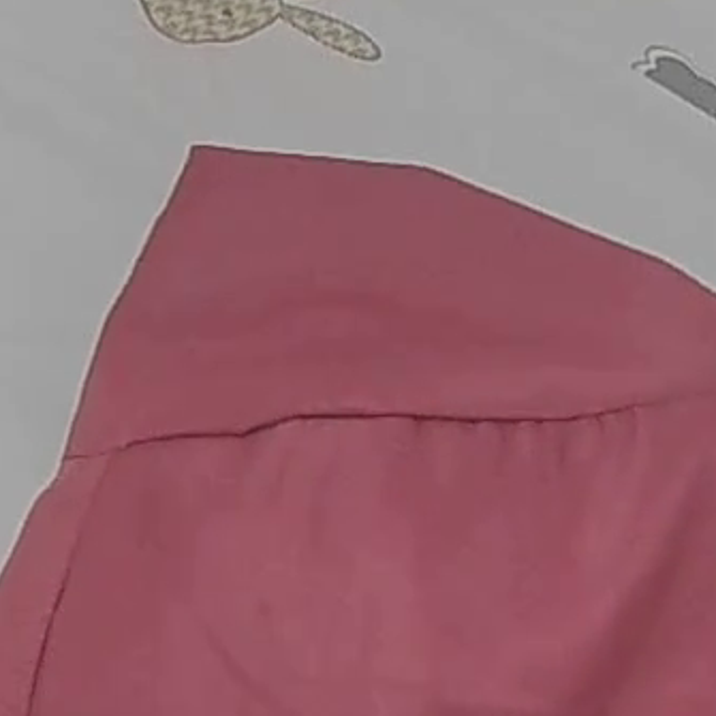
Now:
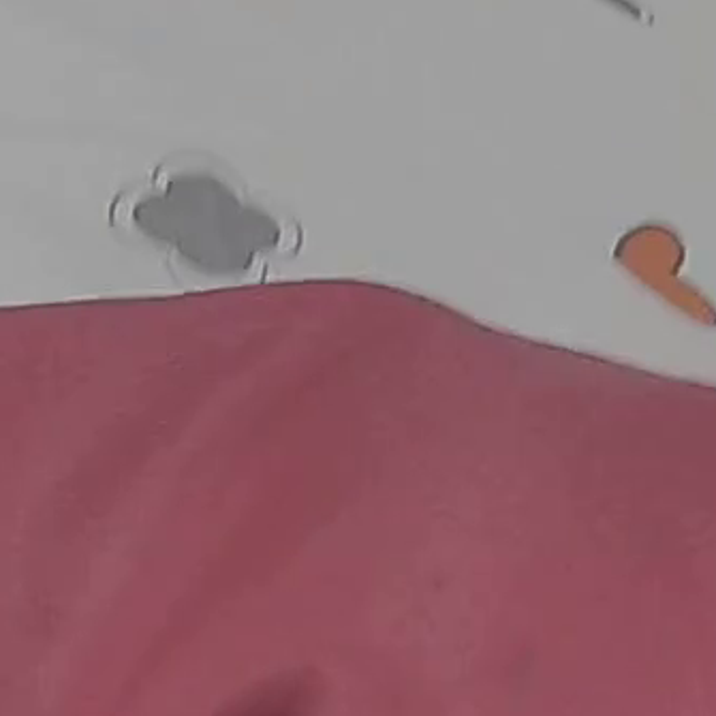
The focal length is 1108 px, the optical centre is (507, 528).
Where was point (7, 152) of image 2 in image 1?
[74, 369]
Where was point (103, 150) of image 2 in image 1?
hidden
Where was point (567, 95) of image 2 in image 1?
[659, 221]
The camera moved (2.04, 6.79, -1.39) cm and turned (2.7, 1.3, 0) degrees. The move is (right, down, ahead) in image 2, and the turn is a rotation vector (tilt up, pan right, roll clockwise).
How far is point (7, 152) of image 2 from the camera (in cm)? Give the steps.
Match in image 1: (74, 369)
Lens distortion: too large to triangulate
Depth by eye ≈ 25.1 cm
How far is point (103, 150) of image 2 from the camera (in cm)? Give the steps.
Match in image 1: hidden, so can't triangulate
Depth by eye ≈ 26.6 cm
